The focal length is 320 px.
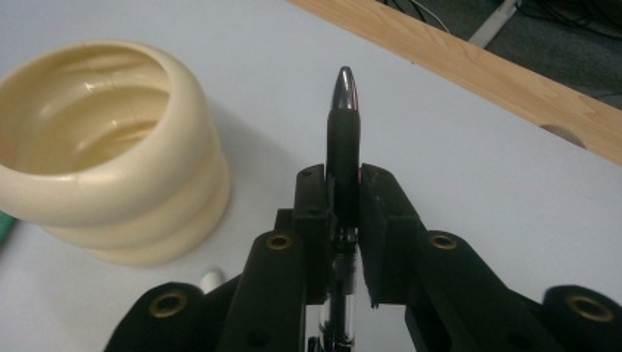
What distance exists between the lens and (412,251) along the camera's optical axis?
7.0 centimetres

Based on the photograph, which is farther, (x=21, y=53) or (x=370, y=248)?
(x=21, y=53)

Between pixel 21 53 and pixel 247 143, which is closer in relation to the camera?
pixel 247 143

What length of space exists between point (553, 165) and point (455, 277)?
26.2cm

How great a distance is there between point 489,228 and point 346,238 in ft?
0.59

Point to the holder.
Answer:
[101, 160]

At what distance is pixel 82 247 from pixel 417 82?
281mm

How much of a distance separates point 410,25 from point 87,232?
0.37m

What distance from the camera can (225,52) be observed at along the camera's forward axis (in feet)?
1.00

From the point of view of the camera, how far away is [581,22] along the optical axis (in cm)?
141.5

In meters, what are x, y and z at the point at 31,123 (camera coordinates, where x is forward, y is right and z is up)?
(0.160, -0.141, 0.026)

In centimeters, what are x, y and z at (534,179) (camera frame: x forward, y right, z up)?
(24.8, 17.6, -0.3)

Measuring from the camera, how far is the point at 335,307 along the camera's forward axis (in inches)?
3.34

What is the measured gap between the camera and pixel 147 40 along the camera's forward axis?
0.31m

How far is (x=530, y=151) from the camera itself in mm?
261

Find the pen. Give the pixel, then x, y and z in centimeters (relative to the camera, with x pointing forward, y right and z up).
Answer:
(342, 147), at (8.7, 0.9, 0.8)

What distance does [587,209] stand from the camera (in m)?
0.24

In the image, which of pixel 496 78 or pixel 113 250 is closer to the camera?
pixel 113 250

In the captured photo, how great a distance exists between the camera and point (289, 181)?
9.35 inches
